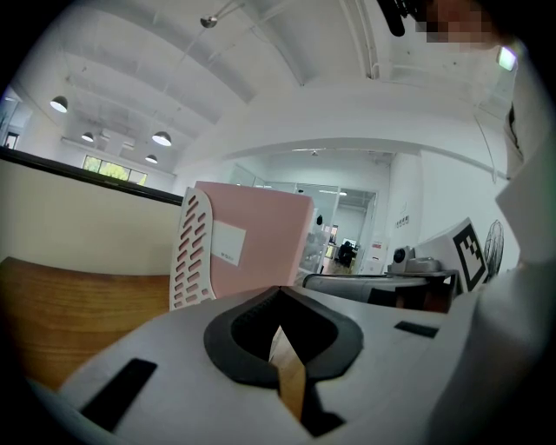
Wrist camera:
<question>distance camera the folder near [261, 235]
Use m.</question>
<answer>0.170 m.</answer>
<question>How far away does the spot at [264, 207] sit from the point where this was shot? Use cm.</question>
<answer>17.3 cm.</answer>
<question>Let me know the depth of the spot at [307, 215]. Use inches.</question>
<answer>6.3 in.</answer>
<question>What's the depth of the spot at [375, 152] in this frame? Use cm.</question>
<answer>240.5 cm.</answer>
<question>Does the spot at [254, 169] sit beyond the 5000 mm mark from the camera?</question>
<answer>No.</answer>
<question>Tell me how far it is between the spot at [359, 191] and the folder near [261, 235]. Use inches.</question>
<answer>130.2 in.</answer>
